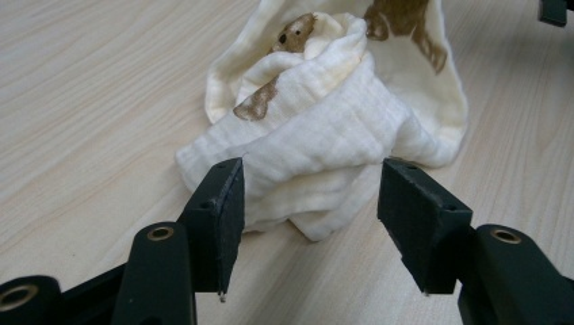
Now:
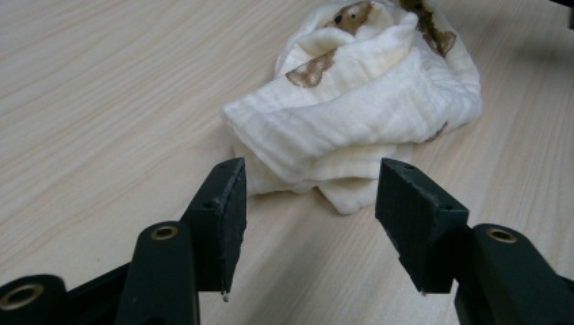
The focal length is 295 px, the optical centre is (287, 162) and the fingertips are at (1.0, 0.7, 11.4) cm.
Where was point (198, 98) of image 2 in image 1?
[174, 95]
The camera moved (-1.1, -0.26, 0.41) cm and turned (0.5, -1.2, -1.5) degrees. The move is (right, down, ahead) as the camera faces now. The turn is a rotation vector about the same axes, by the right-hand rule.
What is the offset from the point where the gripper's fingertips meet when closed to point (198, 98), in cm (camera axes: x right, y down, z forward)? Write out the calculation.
Match in image 1: (174, 95)
Lens distortion: small
With the camera's turn undone = (174, 95) rotated by (-0.5, 1.2, 1.5) degrees = (183, 95)
Shift in x = 183 - 198 = -15 px
Pixels from centre = 183 - 287 = -104 px
Depth = (focal length · move right - pixels from centre · move ahead) / shift = (295 · (-1.1) - (-104) · 0.41) / (-15) = (-324.5 - (-42.64)) / (-15) = -281.86 / (-15) = 18.8 cm
Right of the camera = (x - centre x) · depth / focal length = (198 - 287) · 18.8 / 295 = -5.7 cm
Down from the camera = (y - centre y) · depth / focal length = (98 - 162) · 18.8 / 295 = -4.1 cm
Offset = (right, down, depth) - fingertips = (-5.7, -4.1, 18.8) - (1.0, 0.7, 11.4) = (-6.7, -4.8, 7.4) cm
Between the fingers? no
